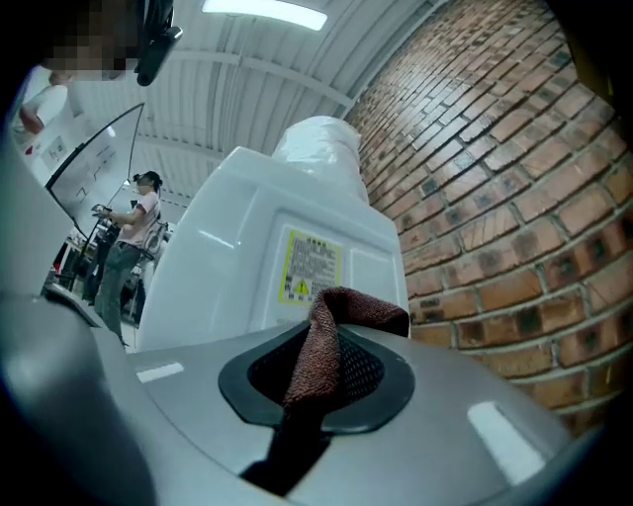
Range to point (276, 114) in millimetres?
1577
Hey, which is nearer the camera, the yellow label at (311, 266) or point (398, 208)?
yellow label at (311, 266)
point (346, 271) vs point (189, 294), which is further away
point (346, 271)
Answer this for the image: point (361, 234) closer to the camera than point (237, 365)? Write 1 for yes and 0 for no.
0
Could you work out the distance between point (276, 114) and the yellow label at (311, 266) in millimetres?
2412
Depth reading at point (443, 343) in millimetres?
210
